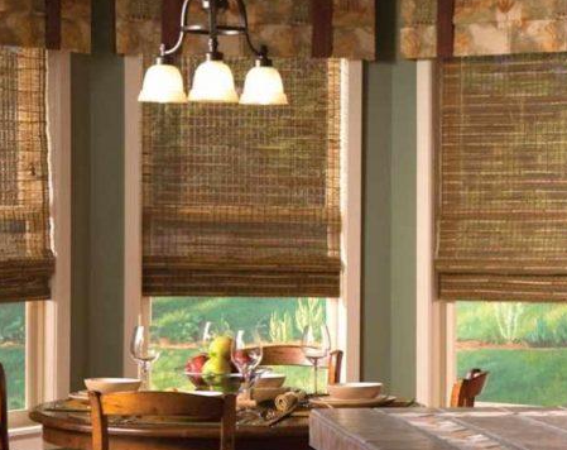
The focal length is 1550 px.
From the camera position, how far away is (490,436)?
280 cm

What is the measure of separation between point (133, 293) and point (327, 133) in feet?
3.48

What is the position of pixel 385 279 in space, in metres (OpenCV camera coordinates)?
(0.44, 0.23, 6.59)

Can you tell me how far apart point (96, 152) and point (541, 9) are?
191 cm

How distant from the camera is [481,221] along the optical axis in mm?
6350

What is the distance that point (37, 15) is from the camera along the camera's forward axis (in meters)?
6.16

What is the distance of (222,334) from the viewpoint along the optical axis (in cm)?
667

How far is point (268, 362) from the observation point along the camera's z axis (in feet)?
18.9

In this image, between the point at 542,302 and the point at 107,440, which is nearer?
the point at 107,440

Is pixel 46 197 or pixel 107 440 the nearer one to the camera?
pixel 107 440

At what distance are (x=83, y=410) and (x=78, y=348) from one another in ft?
5.18

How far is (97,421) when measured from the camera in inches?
168

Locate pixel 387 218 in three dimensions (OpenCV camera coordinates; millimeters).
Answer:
(440, -29, 6583)

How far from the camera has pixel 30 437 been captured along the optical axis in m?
6.21

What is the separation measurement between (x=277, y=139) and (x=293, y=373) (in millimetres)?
1038

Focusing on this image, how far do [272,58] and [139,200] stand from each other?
0.81 metres

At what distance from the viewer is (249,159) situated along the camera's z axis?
6.54 metres

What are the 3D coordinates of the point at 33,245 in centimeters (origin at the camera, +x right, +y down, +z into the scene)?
(-101, 8, 625)

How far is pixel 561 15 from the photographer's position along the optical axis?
6.11m

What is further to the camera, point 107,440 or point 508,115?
point 508,115

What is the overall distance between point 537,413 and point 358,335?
11.2 feet
